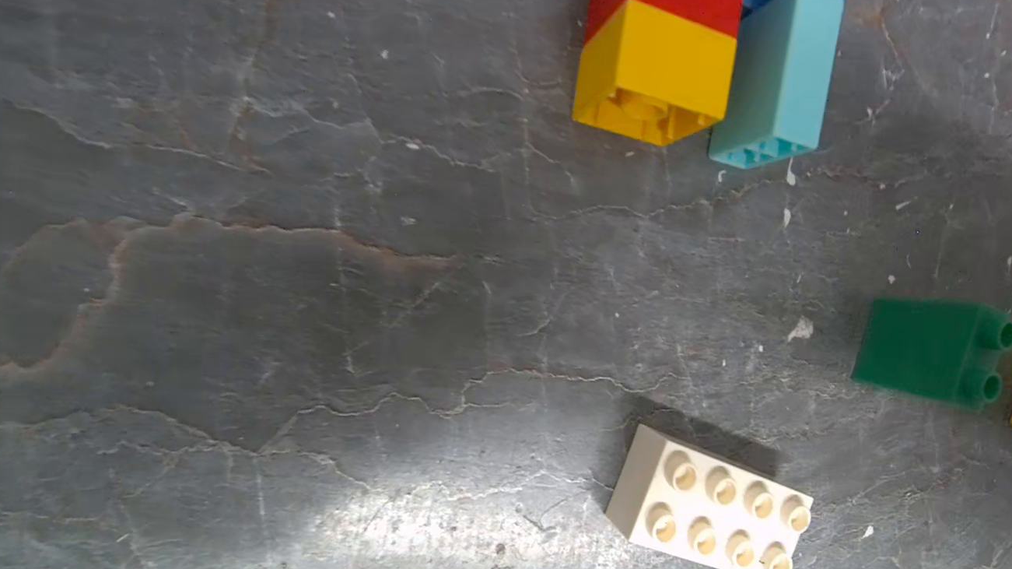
Do you know how wide the white brick at 712,507 is? Report lengths in metres. 0.032 m
How long is the white brick at 712,507, as best you can tell? Report lengths in metres. 0.066 m
Which has the larger depth value, the green brick at 931,352 or the build? the green brick
